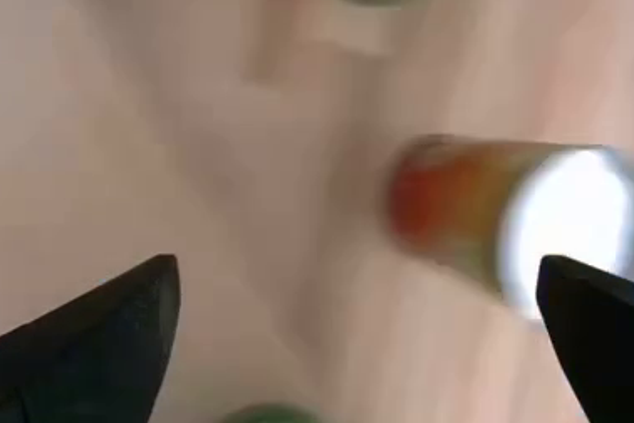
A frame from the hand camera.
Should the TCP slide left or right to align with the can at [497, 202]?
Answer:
right
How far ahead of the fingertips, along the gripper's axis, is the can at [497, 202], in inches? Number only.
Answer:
3.3
